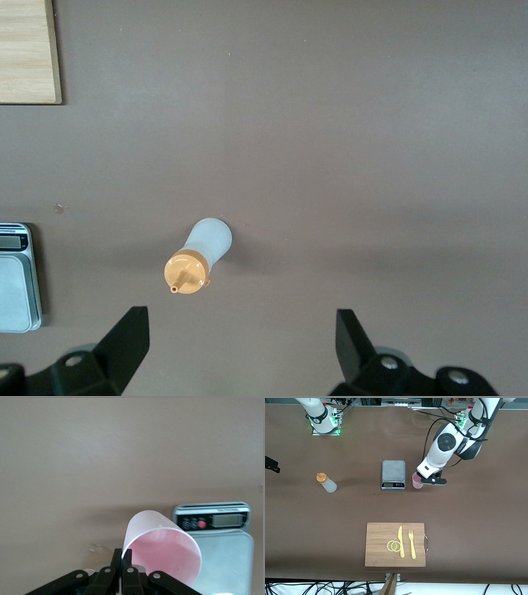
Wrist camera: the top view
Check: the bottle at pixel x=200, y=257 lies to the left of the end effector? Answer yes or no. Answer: yes
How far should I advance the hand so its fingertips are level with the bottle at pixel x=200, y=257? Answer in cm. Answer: 23.8
